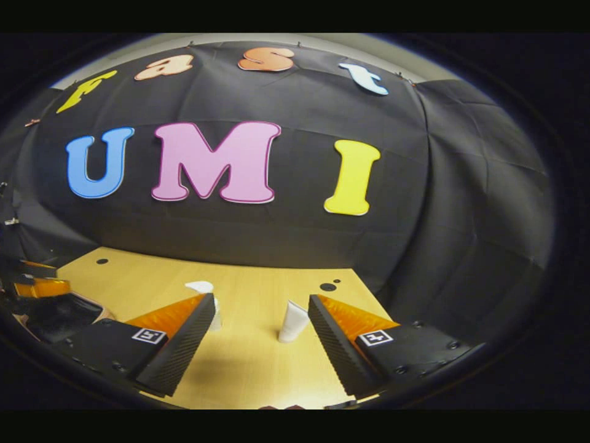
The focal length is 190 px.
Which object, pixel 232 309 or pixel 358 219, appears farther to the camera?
pixel 358 219

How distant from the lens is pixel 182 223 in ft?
1.706

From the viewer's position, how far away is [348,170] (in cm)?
55.8

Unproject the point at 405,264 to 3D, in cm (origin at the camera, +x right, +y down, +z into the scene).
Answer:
(51.5, 19.7, 69.8)

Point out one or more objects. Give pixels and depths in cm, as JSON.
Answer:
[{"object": "bare wooden bench", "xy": [247, 363], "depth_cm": 25.0}]

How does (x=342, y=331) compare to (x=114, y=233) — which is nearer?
(x=342, y=331)

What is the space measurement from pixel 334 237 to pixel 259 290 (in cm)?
32.3

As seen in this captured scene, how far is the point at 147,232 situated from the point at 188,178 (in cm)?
28.5

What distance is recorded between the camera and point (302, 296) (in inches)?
20.52

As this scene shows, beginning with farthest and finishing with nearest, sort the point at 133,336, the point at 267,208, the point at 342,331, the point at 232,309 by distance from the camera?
the point at 267,208 → the point at 232,309 → the point at 342,331 → the point at 133,336

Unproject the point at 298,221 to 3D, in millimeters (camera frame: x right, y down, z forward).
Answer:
(11, -1, 597)

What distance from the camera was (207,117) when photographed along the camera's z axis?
41.1 centimetres

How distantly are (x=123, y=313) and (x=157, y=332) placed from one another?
0.470 meters

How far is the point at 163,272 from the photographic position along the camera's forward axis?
0.495m

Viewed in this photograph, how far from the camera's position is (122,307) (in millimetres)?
271

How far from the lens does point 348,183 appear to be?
22.64 inches

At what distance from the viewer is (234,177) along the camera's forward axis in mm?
501

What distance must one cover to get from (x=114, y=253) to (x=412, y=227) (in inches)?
52.64
